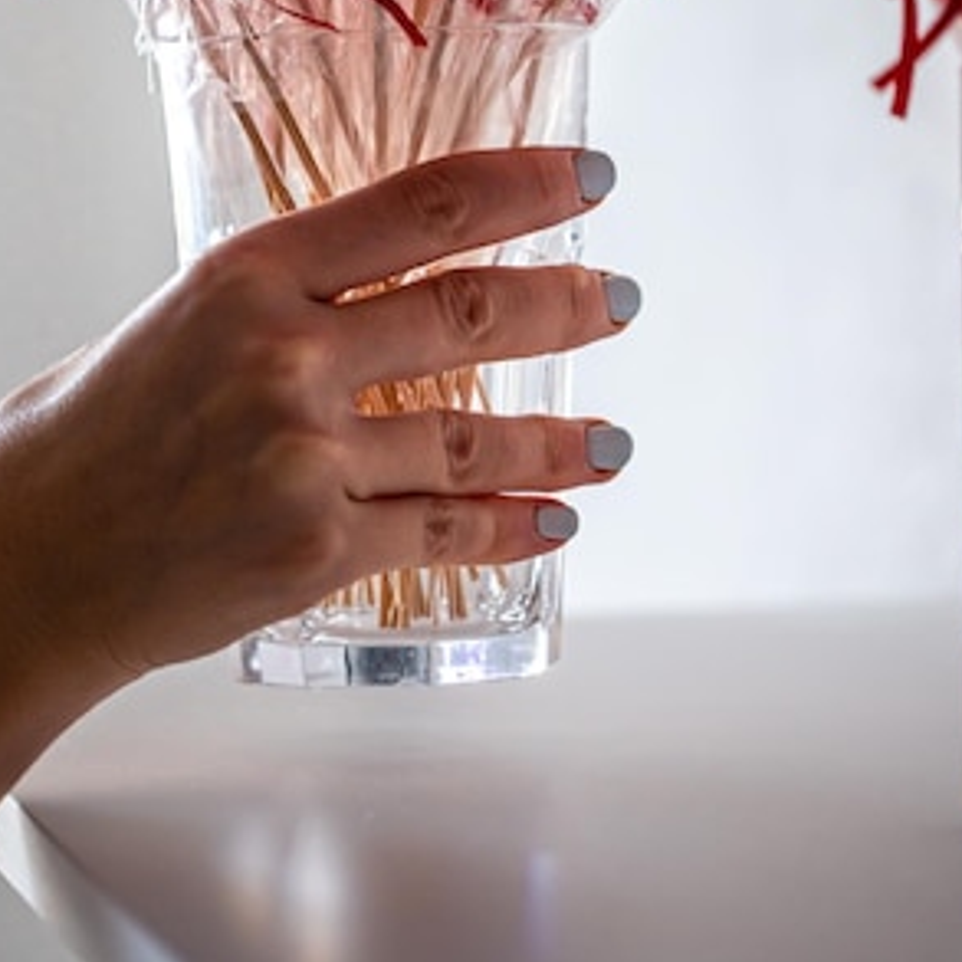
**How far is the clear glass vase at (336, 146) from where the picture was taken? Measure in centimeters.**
Roughly 79.6 centimeters

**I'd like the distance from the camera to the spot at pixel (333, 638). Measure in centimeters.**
Roughly 79.2 centimeters

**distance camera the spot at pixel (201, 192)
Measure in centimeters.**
Roughly 81.5 centimeters

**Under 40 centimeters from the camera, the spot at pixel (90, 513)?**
No

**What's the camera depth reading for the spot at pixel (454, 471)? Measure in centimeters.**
Roughly 76.6 centimeters

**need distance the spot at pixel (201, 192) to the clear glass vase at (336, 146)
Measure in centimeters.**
Roughly 3.8 centimeters

